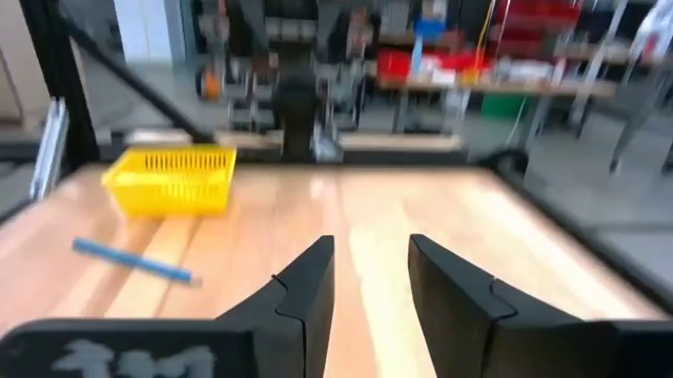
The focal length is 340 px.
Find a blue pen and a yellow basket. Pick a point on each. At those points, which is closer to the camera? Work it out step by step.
Blue pen: pixel (85, 246), depth ≈ 37.7 cm
Yellow basket: pixel (166, 182), depth ≈ 42.5 cm
Depths: 37.7 < 42.5
Closer: blue pen
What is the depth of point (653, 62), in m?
3.050
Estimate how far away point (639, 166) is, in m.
3.267
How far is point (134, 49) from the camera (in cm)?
466.9
